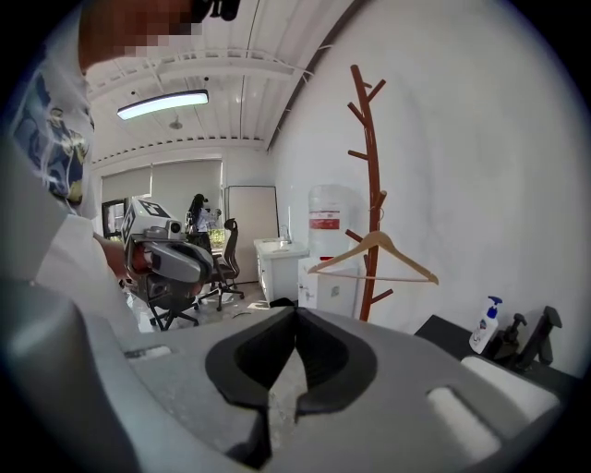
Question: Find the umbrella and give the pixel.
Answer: I can't find the umbrella in this picture.

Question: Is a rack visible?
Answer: Yes.

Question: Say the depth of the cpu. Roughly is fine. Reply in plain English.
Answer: I can't find the cpu in this picture.

